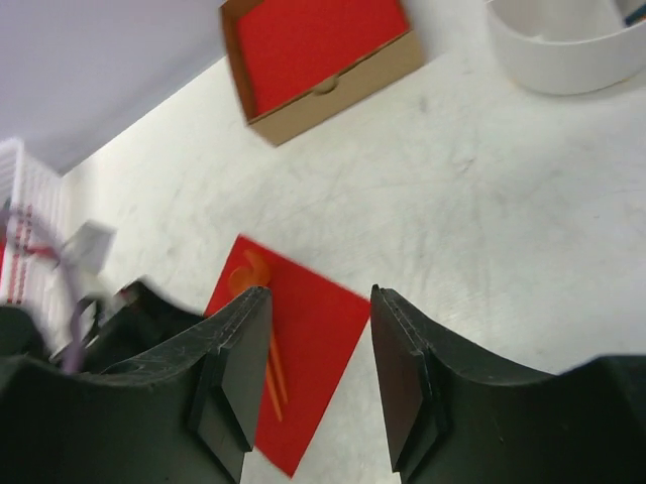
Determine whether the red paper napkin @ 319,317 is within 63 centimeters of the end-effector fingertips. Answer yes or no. yes
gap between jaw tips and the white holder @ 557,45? 27.9 centimeters
